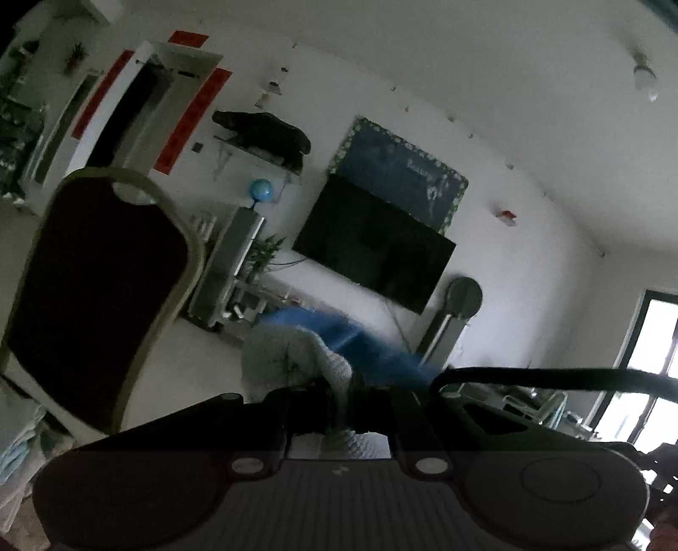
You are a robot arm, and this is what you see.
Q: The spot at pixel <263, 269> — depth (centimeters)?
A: 234.2
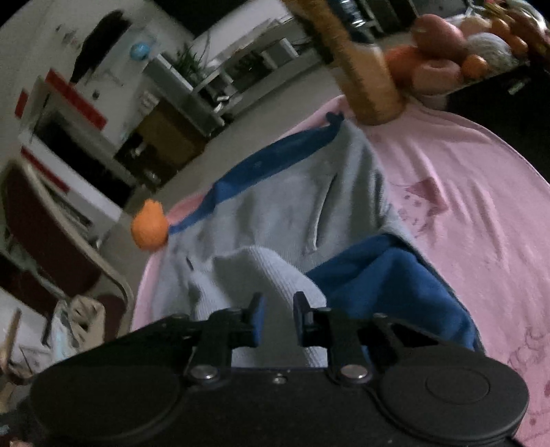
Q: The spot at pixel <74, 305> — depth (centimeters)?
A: 42.8
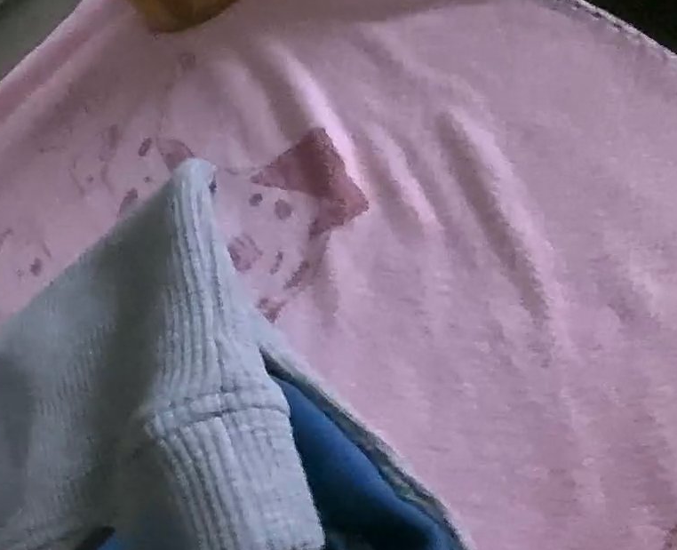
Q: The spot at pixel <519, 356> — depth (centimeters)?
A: 17.0
